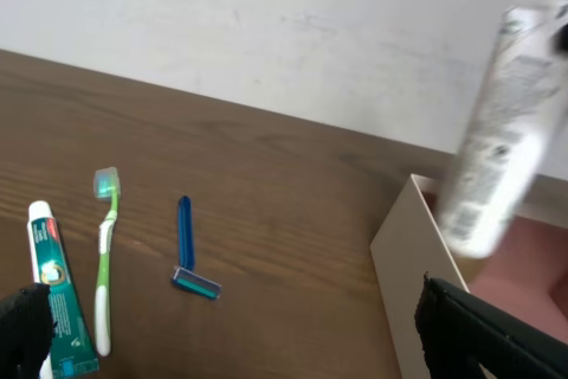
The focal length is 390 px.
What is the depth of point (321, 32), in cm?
55.1
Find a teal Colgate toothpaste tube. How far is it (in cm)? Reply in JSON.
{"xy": [71, 361], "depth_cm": 23.0}
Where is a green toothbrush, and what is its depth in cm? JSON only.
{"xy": [108, 178], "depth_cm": 37.2}
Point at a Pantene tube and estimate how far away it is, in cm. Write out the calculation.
Position in the image: (478, 206)
Opposite edges: (474, 257), (567, 0)
Apparent size = √((567 − 474)² + (257 − 0)²) = 273 px
Actual size ≈ 16.5 cm
Depth = focal length × actual size ÷ apparent size = 390 × 16.5 ÷ 273 = 23.6 cm
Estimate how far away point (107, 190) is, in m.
0.360
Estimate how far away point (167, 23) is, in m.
0.561
